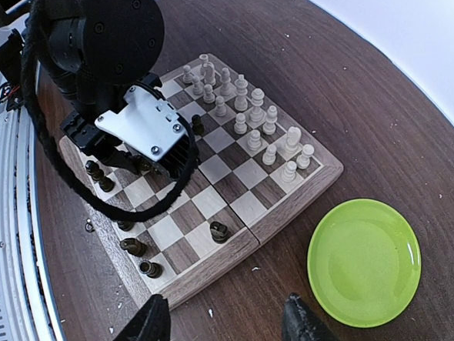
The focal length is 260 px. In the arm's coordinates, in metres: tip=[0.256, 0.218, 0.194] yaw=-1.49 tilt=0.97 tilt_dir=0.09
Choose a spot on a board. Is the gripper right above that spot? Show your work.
Board: at (234, 191)
Spot straight below the gripper: (227, 309)
Gap right in the picture: about 0.010 m
Gap up in the picture: about 0.127 m
Picture right, in the arm's axes = (cos(yaw), sin(yaw)) = (cos(-1.49), sin(-1.49)) = (0.081, -0.997)
Picture up, in the arm's axes = (-sin(yaw), cos(yaw)) = (0.997, 0.081)
Move = gap right * picture right + gap up * picture up = 0.010 * (0.081, -0.997) + 0.127 * (0.997, 0.081) = (0.127, 0.000) m
Goal = tip + move = (0.256, 0.218) + (0.127, 0.000) = (0.383, 0.218) m
Length of the move = sqrt(0.127^2 + 0.000^2) = 0.127 m
Lined up (within 0.02 m)? 0.127 >= 0.02, so no
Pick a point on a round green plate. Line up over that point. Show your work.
Round green plate: at (364, 260)
Spot straight below the gripper: (227, 309)
Gap right in the picture: about 0.160 m
Gap up in the picture: about 0.038 m
Picture right, in the arm's axes = (cos(yaw), sin(yaw)) = (cos(-1.49), sin(-1.49)) = (0.081, -0.997)
Picture up, in the arm's axes = (-sin(yaw), cos(yaw)) = (0.997, 0.081)
Move = gap right * picture right + gap up * picture up = 0.160 * (0.081, -0.997) + 0.038 * (0.997, 0.081) = (0.051, -0.156) m
Goal = tip + move = (0.256, 0.218) + (0.051, -0.156) = (0.307, 0.062) m
Length of the move = sqrt(0.051^2 + (-0.156)^2) = 0.164 m
Lined up before the move (within 0.02 m)? 0.164 >= 0.02, so no
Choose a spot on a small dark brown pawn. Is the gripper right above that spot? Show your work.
Small dark brown pawn: at (136, 249)
Spot straight below the gripper: (227, 309)
Gap right in the picture: about -0.088 m
Gap up in the picture: about 0.056 m
Picture right, in the arm's axes = (cos(yaw), sin(yaw)) = (cos(-1.49), sin(-1.49)) = (0.081, -0.997)
Picture up, in the arm's axes = (-sin(yaw), cos(yaw)) = (0.997, 0.081)
Move = gap right * picture right + gap up * picture up = -0.088 * (0.081, -0.997) + 0.056 * (0.997, 0.081) = (0.049, 0.092) m
Goal = tip + move = (0.256, 0.218) + (0.049, 0.092) = (0.305, 0.310) m
Length of the move = sqrt(0.049^2 + 0.092^2) = 0.104 m
Lined up (within 0.02 m)? 0.104 >= 0.02, so no
